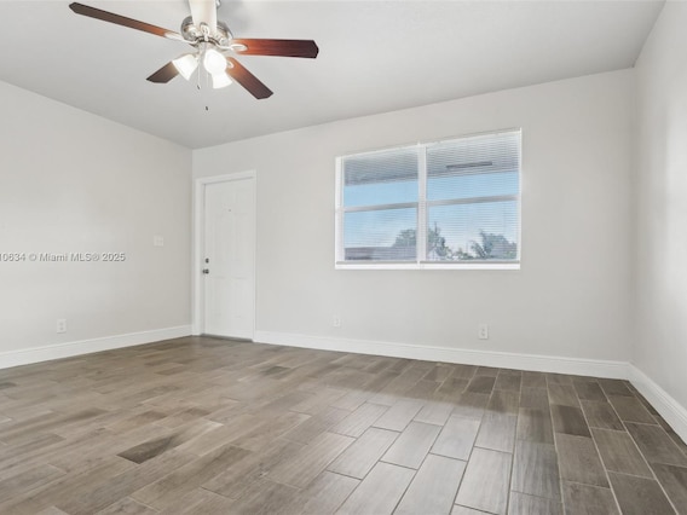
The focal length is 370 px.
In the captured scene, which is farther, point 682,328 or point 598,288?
point 598,288

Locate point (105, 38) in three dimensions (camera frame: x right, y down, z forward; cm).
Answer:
(-170, -158, 273)

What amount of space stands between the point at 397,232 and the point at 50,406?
10.3 feet

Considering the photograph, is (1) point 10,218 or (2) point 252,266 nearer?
(1) point 10,218

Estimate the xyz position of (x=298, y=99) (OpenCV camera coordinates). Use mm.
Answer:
(-441, -1552, 3664)

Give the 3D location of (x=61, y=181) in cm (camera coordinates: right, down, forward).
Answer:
(-289, -78, 392)

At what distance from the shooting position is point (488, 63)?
9.66ft

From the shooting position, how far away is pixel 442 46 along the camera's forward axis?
8.96ft

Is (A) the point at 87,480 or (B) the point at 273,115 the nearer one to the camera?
(A) the point at 87,480

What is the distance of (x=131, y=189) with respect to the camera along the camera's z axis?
15.0 feet

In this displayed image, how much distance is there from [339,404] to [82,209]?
11.6 feet

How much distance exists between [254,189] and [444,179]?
2428mm

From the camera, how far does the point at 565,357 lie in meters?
3.12

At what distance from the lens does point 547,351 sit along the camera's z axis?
10.5 feet

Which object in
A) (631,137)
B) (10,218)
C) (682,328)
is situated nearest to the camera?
(682,328)

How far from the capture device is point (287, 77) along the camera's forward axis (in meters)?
3.25

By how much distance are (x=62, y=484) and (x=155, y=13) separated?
2.66 m

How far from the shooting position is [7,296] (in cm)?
353

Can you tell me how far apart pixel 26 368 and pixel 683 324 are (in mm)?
5054

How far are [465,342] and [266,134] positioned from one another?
339 cm

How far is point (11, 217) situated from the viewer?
3.56 metres

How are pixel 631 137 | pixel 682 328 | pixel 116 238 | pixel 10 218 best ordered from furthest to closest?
1. pixel 116 238
2. pixel 10 218
3. pixel 631 137
4. pixel 682 328

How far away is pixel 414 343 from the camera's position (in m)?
3.74
